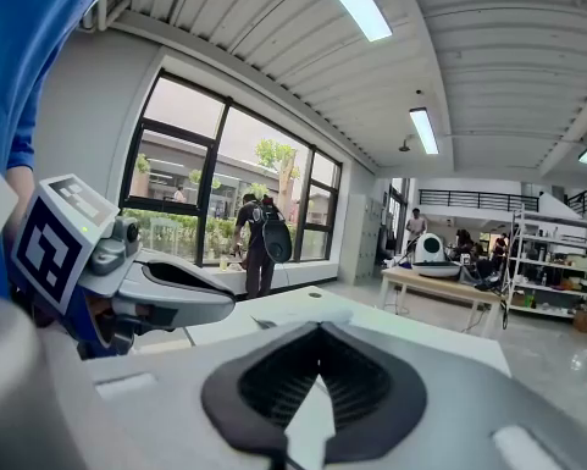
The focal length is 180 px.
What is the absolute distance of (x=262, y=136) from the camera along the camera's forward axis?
8.304ft

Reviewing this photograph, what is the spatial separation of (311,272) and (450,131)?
10.684ft

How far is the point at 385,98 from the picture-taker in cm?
194.9

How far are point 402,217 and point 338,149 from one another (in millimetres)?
2271

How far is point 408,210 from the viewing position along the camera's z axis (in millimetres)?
3857

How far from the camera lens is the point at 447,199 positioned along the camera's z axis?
3220 mm

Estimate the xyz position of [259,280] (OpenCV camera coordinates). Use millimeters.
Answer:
(-382, 495, 2008)

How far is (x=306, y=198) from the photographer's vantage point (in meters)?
3.022

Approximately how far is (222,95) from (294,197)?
5.890ft

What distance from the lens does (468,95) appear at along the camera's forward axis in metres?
1.312

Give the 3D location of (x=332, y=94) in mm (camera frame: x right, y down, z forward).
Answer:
(477, -1942, 2128)

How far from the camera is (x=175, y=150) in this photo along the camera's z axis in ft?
6.074

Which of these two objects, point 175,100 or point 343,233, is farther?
point 343,233

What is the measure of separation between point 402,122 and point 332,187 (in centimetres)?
168.6

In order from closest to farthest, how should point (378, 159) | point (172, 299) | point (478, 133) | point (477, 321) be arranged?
point (172, 299), point (477, 321), point (478, 133), point (378, 159)

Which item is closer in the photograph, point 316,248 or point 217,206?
point 217,206

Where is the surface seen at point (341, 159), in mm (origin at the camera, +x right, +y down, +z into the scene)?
(921, -1523, 3423)

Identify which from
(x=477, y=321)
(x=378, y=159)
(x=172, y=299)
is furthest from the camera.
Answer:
(x=378, y=159)

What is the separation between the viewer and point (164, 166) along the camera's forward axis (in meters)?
1.815

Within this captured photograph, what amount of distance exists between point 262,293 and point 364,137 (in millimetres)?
3236

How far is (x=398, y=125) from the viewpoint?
2455 mm

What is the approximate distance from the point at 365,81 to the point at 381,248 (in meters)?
2.984

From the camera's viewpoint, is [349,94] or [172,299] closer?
[172,299]
